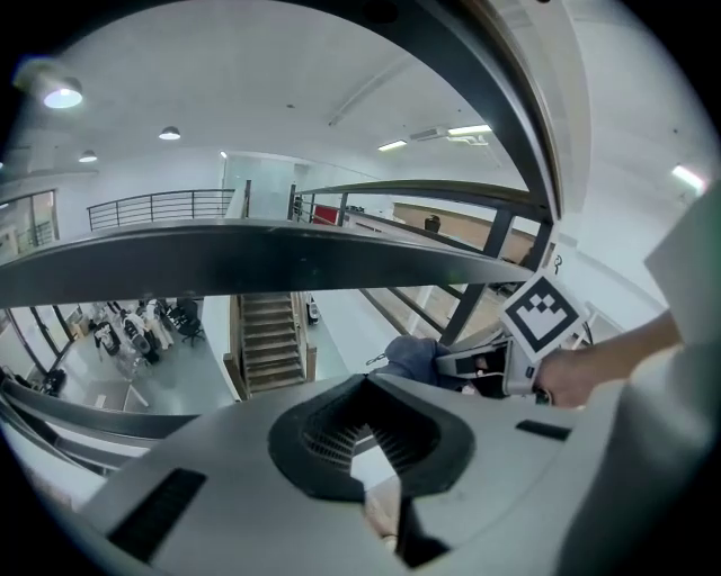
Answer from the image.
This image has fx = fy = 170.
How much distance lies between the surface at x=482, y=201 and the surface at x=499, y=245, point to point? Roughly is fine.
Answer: It comes to 0.2 meters.
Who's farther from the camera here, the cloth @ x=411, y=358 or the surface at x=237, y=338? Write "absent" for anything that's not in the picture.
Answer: Probably the surface at x=237, y=338.
